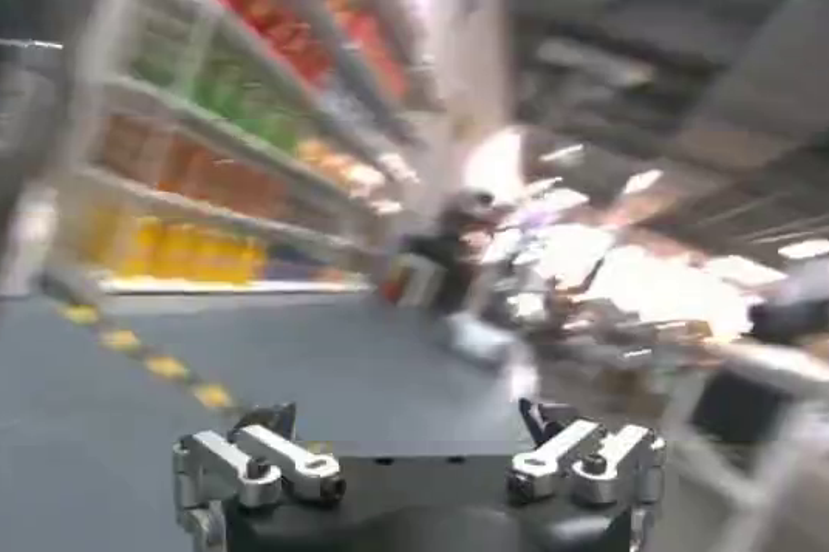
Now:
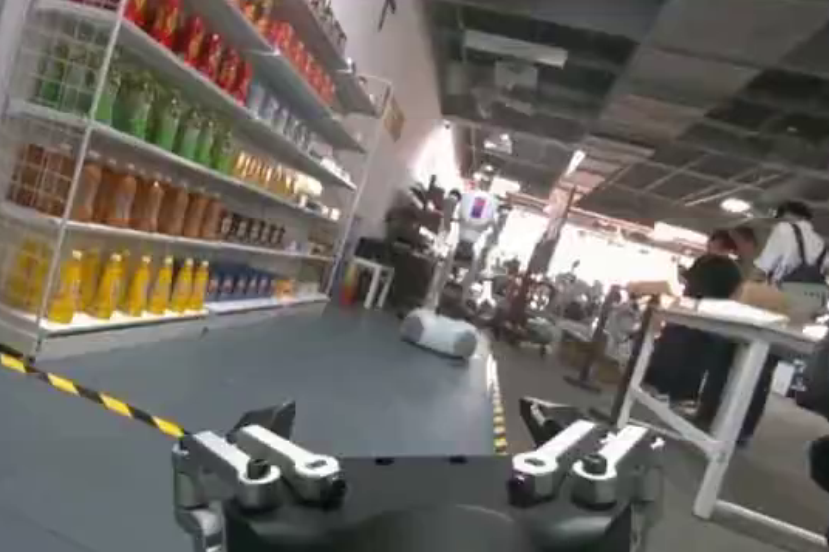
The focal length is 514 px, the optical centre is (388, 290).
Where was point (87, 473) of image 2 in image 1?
[134, 428]
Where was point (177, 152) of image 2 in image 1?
[249, 133]
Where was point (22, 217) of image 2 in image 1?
[102, 179]
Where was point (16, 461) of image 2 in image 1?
[74, 406]
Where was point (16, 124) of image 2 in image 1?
[108, 93]
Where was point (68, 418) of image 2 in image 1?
[117, 371]
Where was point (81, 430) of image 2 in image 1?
[132, 386]
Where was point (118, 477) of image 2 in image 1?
[161, 435]
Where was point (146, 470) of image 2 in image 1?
[186, 433]
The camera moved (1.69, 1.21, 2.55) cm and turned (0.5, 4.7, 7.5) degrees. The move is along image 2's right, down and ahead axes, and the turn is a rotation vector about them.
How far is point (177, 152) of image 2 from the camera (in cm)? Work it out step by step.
Same point in image 1: (249, 133)
Lens distortion: small
Corrected for the turn = (249, 133) rotated by (-0.5, -4.7, -7.5) degrees = (183, 156)
Shift in x = 183 − 177 = 6 px, too small to triangulate
Depth ≈ 184.0 cm
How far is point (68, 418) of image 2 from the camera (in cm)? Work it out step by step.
Same point in image 1: (117, 371)
Lens distortion: small
Corrected for the turn = (117, 371) rotated by (-0.5, -4.7, -7.5) degrees = (74, 419)
Shift in x = 74 − 68 = 6 px, too small to triangulate
Depth ≈ 127.1 cm
